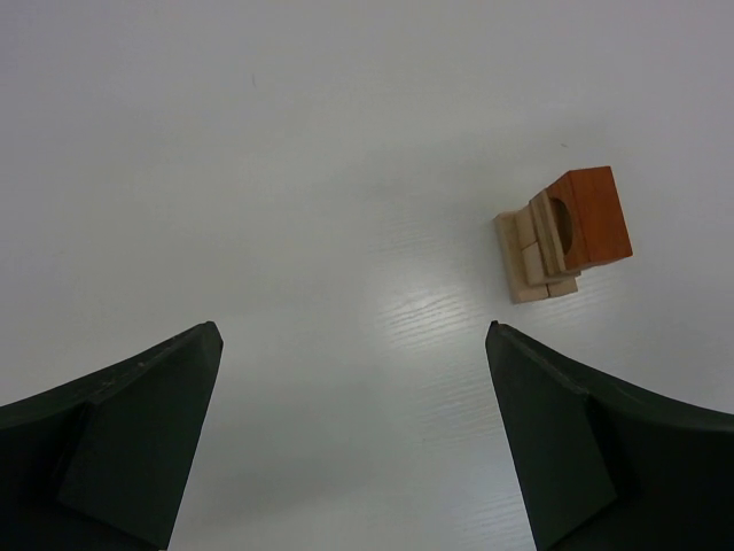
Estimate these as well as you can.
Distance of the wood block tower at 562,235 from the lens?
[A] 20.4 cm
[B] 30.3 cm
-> [B]
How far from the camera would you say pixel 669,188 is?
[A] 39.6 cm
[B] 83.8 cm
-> [A]
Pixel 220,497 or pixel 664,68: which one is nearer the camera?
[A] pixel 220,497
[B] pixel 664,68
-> [A]
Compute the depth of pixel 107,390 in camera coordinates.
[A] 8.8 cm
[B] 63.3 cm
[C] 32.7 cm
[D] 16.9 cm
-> [A]
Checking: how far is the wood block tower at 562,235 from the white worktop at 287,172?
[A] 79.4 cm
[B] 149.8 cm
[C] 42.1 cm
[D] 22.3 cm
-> [D]
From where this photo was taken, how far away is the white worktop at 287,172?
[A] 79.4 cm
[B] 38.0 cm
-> [B]
